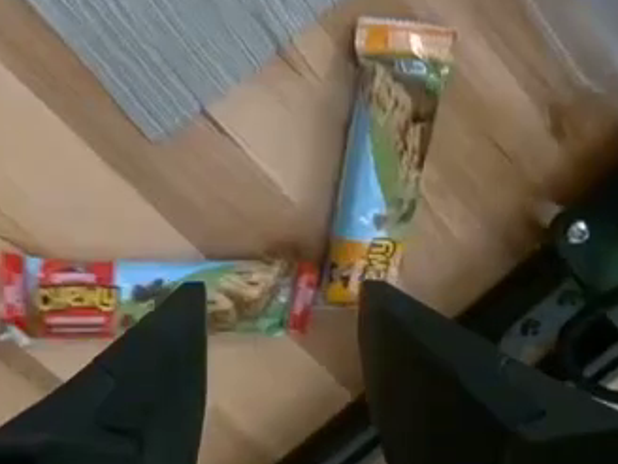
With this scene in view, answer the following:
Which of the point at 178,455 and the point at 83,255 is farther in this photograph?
the point at 83,255

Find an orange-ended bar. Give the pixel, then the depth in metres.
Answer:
(387,161), 0.272 metres

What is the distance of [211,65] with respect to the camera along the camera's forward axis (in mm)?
241

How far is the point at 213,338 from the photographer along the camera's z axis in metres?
0.290

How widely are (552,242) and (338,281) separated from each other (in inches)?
3.77

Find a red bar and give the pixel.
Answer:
(149,295)

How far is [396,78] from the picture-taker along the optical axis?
26.1 centimetres

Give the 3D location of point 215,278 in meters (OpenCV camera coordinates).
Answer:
(-0.042, 0.021, 0.273)

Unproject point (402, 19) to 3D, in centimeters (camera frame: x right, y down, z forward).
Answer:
(3.8, -8.8, 25.5)

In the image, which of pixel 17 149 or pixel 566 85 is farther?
pixel 566 85

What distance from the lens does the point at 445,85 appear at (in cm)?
27.0

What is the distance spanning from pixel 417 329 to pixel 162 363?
0.035 meters

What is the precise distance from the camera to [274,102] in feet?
0.836

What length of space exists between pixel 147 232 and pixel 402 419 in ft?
0.644

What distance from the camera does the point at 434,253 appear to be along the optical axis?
1.006 feet

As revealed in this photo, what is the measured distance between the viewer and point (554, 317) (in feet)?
1.009

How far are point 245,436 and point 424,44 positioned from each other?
0.688 ft

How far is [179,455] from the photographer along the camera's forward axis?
0.256 ft

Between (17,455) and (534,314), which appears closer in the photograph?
(17,455)
